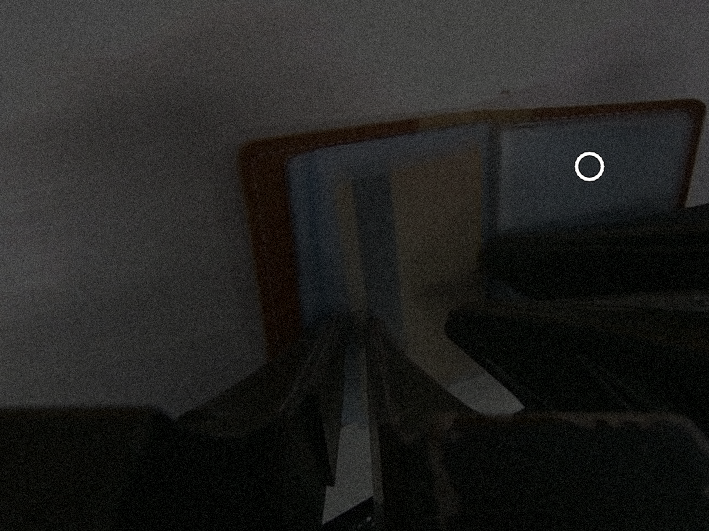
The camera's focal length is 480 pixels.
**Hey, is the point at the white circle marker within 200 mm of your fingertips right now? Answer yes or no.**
yes

